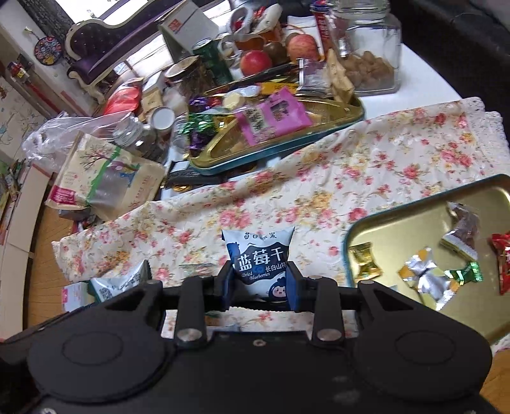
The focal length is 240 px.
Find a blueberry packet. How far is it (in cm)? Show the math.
Position in the image: (259, 258)
Edge pixels: (258, 234), (260, 299)
Size in the image = sqrt((260 - 258)**2 + (299 - 234)**2) = 65 px
Physical size ~ 3.7 cm
Distance = focal length * physical size / size in the image = 240 * 3.7 / 65 = 13.7 cm
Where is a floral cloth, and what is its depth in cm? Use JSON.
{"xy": [395, 158], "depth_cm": 30.8}
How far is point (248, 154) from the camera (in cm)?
34.2
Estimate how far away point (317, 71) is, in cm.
36.6
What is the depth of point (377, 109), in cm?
36.0
